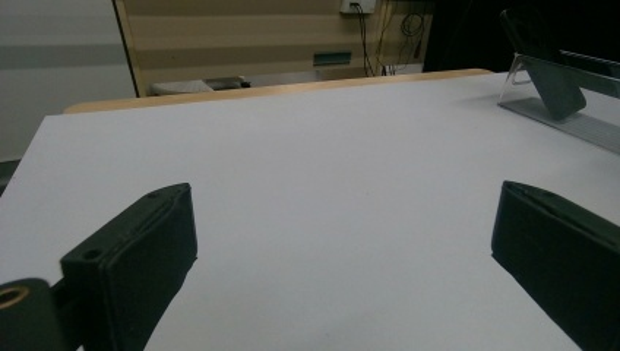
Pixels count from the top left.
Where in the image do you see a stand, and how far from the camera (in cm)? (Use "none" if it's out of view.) (563, 120), 38.6 cm
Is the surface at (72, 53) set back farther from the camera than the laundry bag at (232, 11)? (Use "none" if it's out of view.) none
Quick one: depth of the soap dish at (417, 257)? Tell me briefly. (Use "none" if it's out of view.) none
